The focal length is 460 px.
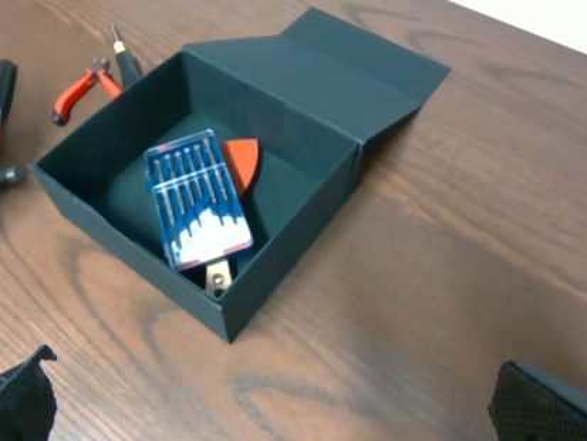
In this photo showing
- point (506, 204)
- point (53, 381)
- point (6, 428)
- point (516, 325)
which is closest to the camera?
point (6, 428)

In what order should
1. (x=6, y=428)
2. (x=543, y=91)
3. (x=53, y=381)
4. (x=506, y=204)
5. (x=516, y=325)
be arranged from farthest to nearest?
(x=543, y=91) > (x=506, y=204) > (x=516, y=325) > (x=53, y=381) > (x=6, y=428)

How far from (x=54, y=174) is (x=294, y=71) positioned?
0.251m

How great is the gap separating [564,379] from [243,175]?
0.317 metres

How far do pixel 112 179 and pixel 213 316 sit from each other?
199 millimetres

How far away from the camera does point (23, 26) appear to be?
1.851 feet

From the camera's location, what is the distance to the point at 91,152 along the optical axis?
0.402 metres

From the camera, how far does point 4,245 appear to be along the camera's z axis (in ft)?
1.312

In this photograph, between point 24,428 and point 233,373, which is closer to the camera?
point 24,428

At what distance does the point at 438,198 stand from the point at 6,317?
1.318ft

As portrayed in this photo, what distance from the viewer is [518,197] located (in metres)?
0.463

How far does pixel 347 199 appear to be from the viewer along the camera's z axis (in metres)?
0.448

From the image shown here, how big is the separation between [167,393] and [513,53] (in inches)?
21.76

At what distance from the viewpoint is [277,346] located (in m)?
0.368

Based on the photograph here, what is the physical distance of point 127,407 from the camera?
1.099 feet

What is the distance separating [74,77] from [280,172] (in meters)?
0.273

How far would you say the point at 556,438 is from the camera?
0.077 m

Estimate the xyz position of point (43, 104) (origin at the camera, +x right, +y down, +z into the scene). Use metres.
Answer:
(-0.276, -0.128, 0.495)

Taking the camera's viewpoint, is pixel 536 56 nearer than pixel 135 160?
No

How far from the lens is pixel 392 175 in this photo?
46.9 centimetres

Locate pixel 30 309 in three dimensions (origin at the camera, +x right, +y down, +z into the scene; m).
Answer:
(-0.220, 0.074, 0.370)

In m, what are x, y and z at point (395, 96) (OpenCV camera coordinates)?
(0.111, -0.136, 0.515)

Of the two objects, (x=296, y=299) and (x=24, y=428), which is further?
(x=296, y=299)
